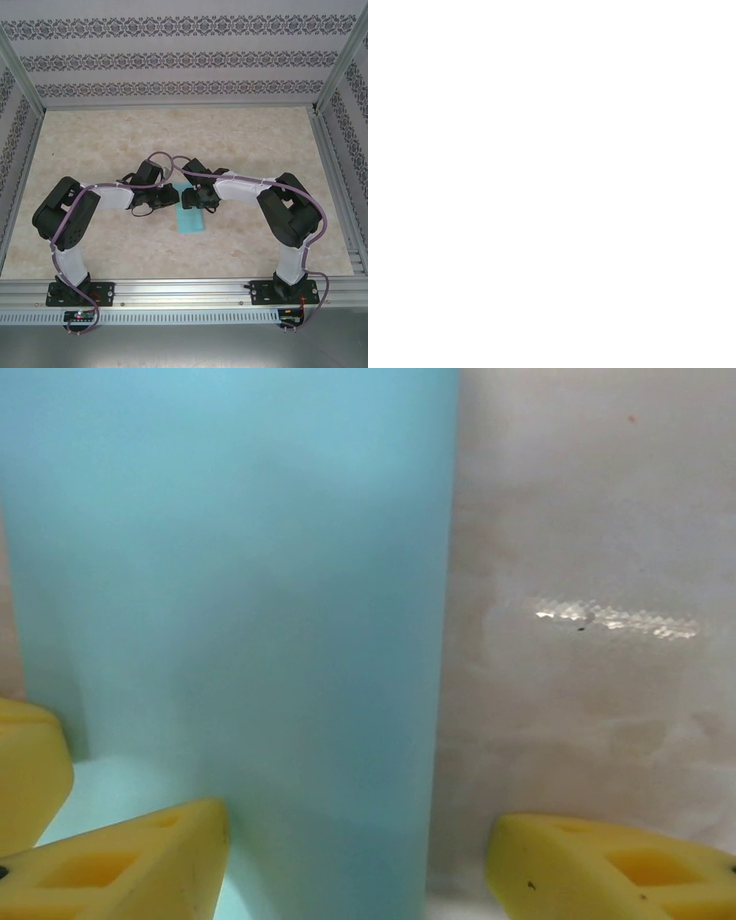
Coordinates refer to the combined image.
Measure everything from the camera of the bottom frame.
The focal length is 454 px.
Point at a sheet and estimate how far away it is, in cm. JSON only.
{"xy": [231, 575], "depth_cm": 7.6}
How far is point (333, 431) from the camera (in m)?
0.068
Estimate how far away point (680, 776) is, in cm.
7.7
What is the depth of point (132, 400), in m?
0.072
